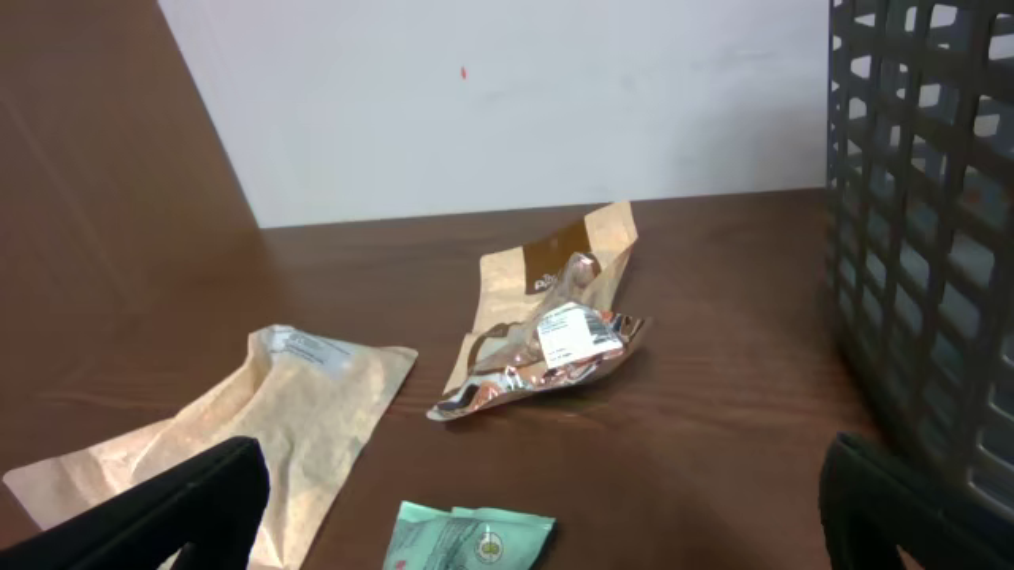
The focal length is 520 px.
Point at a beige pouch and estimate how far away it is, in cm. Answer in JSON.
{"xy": [304, 398], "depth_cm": 34.8}
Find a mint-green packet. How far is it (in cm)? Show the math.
Location: (466, 539)
Edges: (393, 535), (547, 535)
Size in the image = 547 − 393 = 154 px
Actual size ≈ 7.5 cm
Depth = focal length × actual size / size in the image = 520 × 7.5 / 154 = 25.3 cm
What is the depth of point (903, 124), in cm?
21.2
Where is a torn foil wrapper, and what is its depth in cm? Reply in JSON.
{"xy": [547, 353], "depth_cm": 33.1}
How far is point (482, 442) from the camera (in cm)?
33.1
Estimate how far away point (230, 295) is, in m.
0.58
